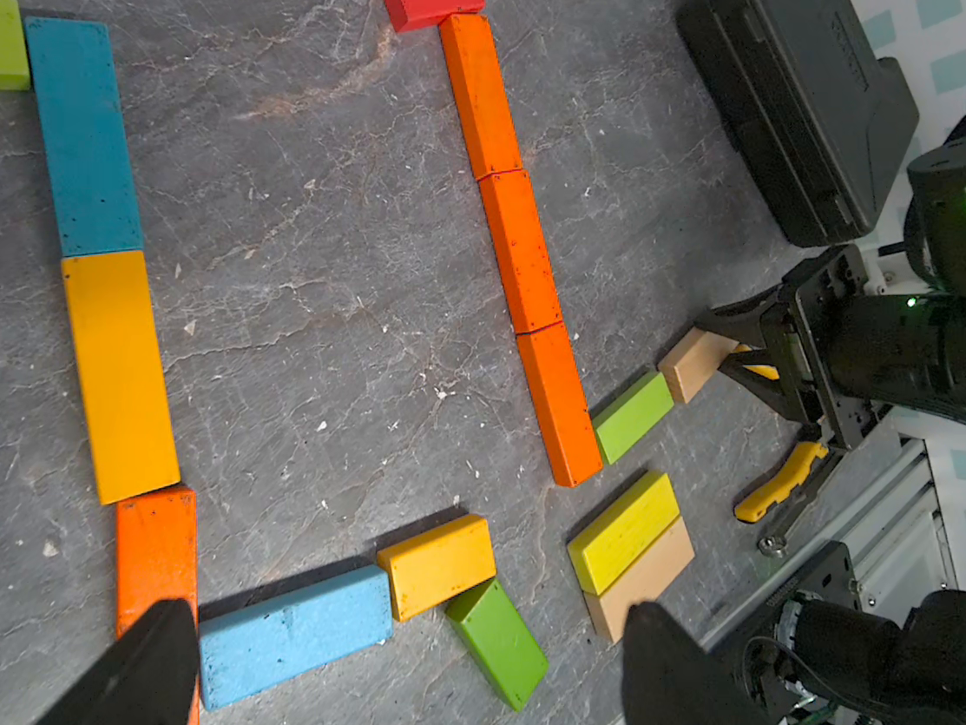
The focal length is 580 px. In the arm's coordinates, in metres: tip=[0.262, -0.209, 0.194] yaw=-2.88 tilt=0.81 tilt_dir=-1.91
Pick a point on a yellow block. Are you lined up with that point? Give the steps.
Yellow block: at (116, 348)
Going straight down, the gripper lands at: (195, 503)
Error right in the picture ≈ -0.033 m
Error up in the picture ≈ 0.058 m
Picture right, in the arm's axes = (cos(yaw), sin(yaw)) = (cos(-2.88), sin(-2.88)) = (-0.966, -0.259)
Picture up, in the arm's axes = (-sin(yaw), cos(yaw)) = (0.259, -0.966)
Move = error right * picture right + error up * picture up = -0.033 * (-0.966, -0.259) + 0.058 * (0.259, -0.966) = (0.047, -0.047) m
New position = tip + move = (0.262, -0.209) + (0.047, -0.047) = (0.309, -0.256) m
Distance to move = sqrt(0.047^2 + (-0.047)^2) = 0.066 m
Lined up (within 0.02 m)? 0.066 >= 0.02, so no
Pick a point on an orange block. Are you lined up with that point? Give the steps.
Orange block: at (151, 518)
Going straight down, the gripper lands at: (195, 503)
Error right in the picture ≈ -0.017 m
Error up in the picture ≈ -0.004 m
Picture right, in the arm's axes = (cos(yaw), sin(yaw)) = (cos(-2.88), sin(-2.88)) = (-0.966, -0.259)
Picture up, in the arm's axes = (-sin(yaw), cos(yaw)) = (0.259, -0.966)
Move = error right * picture right + error up * picture up = -0.017 * (-0.966, -0.259) + (-0.004) * (0.259, -0.966) = (0.015, 0.008) m
New position = tip + move = (0.262, -0.209) + (0.015, 0.008) = (0.277, -0.201) m
Distance to move = sqrt(0.015^2 + 0.008^2) = 0.017 m
Lined up (within 0.02 m)? 0.017 < 0.02, so yes
